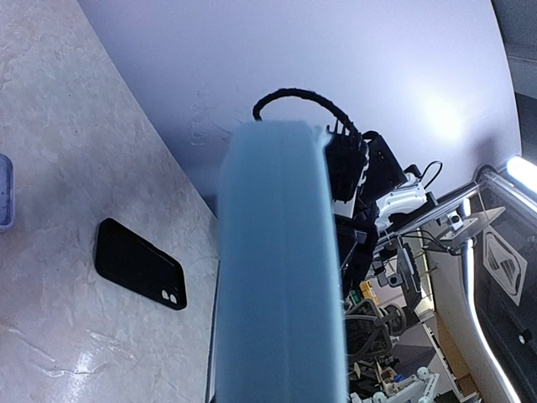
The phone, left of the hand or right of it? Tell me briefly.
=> Left, as far as I can tell.
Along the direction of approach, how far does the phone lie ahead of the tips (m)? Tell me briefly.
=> It's 0.194 m.
